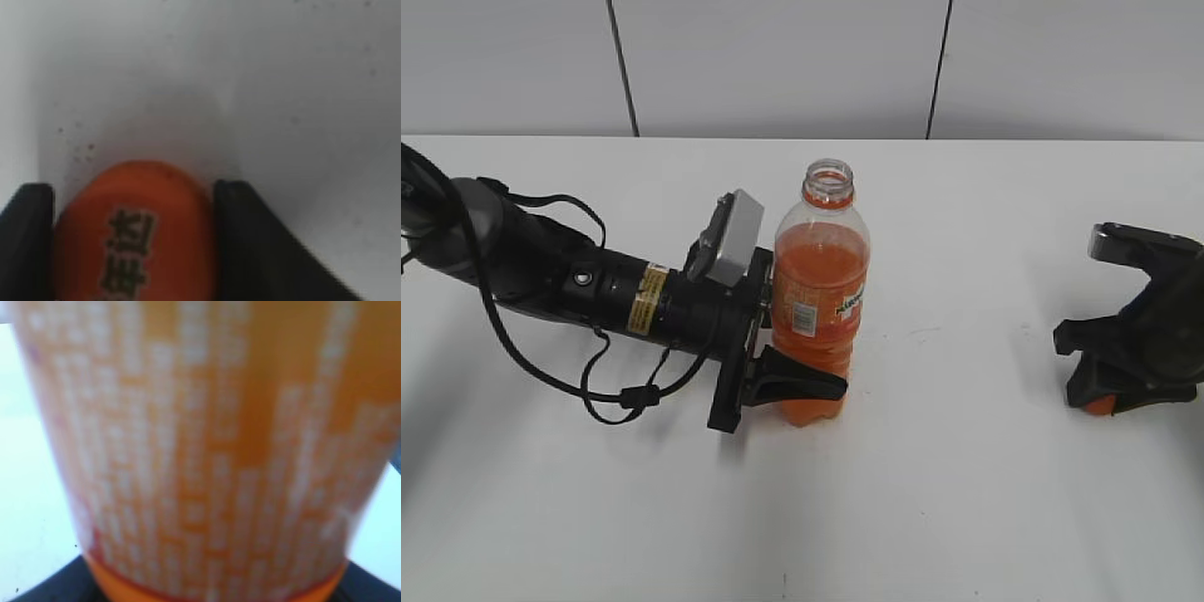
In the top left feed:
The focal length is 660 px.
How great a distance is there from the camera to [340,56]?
113mm

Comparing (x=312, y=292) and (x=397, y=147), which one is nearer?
(x=312, y=292)

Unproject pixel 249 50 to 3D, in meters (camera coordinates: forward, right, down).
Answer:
(0.115, 0.008, -0.017)

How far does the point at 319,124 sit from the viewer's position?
11.8cm

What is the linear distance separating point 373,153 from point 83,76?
0.053 m

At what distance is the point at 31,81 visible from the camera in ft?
0.401

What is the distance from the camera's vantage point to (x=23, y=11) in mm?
117

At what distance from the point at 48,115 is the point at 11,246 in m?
0.037

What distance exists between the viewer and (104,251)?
0.108 m

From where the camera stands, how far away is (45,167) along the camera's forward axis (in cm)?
12.8

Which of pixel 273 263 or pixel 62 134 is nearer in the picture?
pixel 273 263

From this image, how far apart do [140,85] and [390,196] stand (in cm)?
4.8

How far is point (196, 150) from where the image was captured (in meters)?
0.123

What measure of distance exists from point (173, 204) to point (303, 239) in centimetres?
3.0

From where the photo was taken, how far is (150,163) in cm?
12.0

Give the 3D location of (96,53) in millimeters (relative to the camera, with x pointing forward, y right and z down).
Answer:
(118, -19, -18)

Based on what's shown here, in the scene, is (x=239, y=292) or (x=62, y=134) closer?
(x=239, y=292)

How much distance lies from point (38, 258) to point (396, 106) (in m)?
0.064

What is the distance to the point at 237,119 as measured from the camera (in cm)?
12.0

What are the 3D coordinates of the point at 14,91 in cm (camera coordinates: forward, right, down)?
(12.3, -3.5, -1.1)
